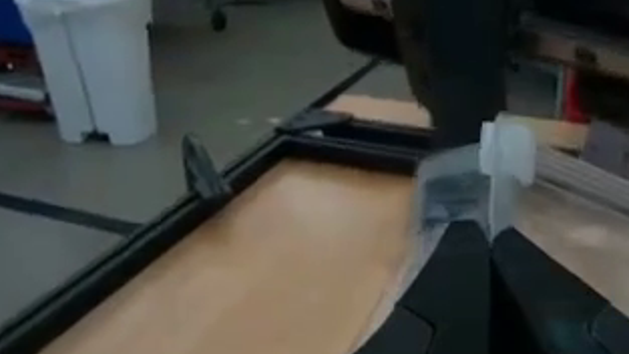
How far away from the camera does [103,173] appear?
2.460 metres

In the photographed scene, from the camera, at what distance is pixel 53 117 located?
295.8 cm

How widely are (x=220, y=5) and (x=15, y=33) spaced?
5.445 ft

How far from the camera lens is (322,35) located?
155.11 inches

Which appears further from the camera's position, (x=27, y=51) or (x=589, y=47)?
(x=27, y=51)

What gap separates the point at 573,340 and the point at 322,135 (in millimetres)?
595

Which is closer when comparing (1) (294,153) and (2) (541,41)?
(2) (541,41)

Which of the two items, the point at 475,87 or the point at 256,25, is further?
the point at 256,25

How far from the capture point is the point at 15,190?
238.7 cm

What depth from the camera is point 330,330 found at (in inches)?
16.74

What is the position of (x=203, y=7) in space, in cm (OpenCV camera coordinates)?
(-73.6, -115.7, 453.9)

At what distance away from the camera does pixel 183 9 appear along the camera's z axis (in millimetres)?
4526

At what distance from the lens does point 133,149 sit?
2625 mm

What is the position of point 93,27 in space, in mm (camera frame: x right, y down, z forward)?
(-771, -534, 2427)

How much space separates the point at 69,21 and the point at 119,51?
19.0 centimetres

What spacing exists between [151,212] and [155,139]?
58.6 cm

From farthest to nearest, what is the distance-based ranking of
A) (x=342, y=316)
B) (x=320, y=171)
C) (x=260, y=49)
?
(x=260, y=49), (x=320, y=171), (x=342, y=316)

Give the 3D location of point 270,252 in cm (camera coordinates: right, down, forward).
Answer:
(-3.2, 5.7, 51.3)

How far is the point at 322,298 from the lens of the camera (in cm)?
45.6

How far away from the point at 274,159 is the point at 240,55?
312.0 centimetres

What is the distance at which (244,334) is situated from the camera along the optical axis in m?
0.430

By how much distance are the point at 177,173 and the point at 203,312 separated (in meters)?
2.017

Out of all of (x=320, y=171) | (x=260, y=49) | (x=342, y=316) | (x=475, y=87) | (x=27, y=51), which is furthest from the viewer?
(x=260, y=49)
